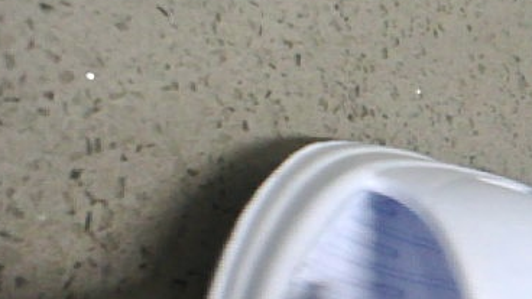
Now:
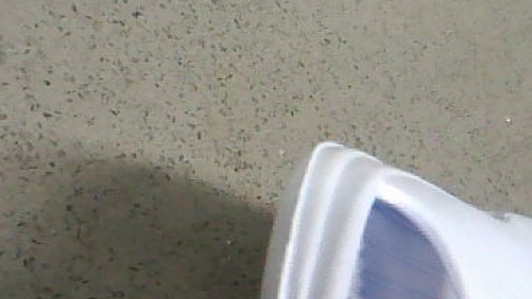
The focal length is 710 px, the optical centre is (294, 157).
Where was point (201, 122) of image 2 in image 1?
[301, 40]
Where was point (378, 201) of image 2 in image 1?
moved
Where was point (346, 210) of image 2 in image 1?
moved
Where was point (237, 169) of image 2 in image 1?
[351, 119]
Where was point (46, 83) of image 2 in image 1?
out of view
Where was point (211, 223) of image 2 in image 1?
hidden
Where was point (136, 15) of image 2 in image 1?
out of view
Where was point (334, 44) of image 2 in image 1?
out of view
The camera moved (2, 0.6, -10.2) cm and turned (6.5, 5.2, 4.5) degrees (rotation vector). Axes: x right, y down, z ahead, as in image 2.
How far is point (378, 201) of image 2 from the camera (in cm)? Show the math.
Match in image 1: it moved, so can't triangulate
Depth ≈ 14.9 cm
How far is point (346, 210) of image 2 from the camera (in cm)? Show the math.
Match in image 1: it moved, so can't triangulate
Depth ≈ 13.5 cm
